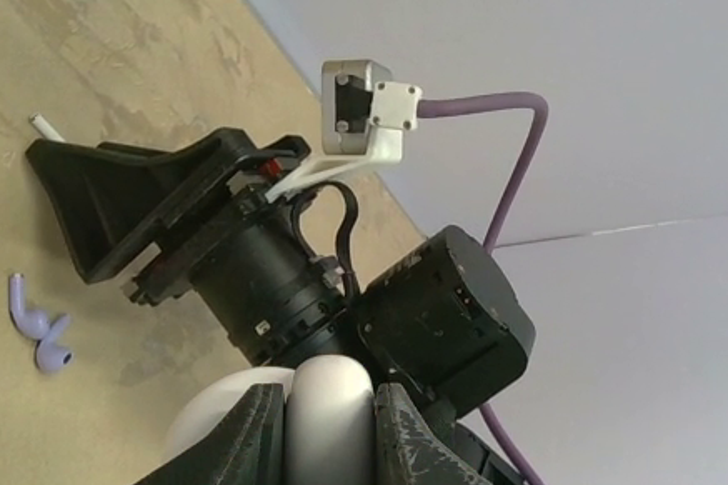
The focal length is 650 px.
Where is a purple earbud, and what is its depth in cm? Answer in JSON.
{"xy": [37, 332], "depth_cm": 31.1}
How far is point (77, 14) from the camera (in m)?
0.37
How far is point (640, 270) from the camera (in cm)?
89.4
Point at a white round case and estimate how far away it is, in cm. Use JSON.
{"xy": [332, 459], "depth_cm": 12.9}
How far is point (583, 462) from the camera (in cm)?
82.1
